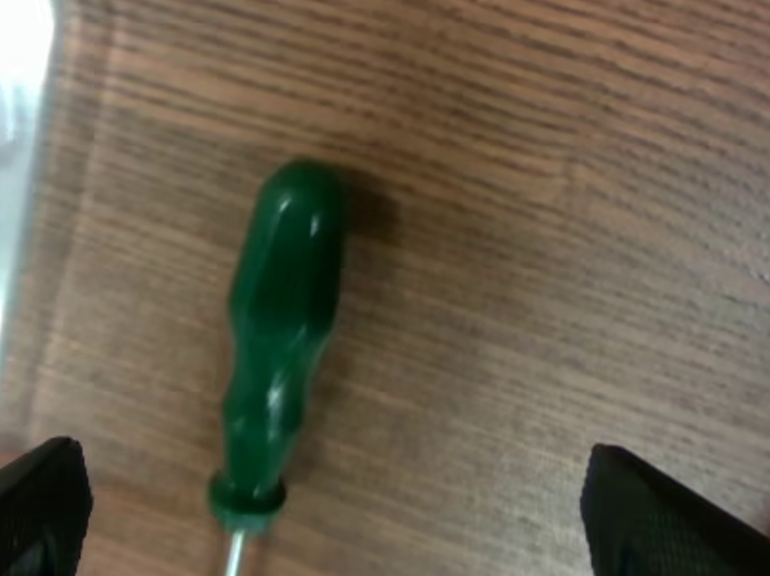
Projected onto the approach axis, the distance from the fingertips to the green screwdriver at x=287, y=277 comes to 0.021 m.
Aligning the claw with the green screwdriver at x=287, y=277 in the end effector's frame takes 0.008 m left and 0.023 m up.
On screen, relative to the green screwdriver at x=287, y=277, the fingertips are lower.
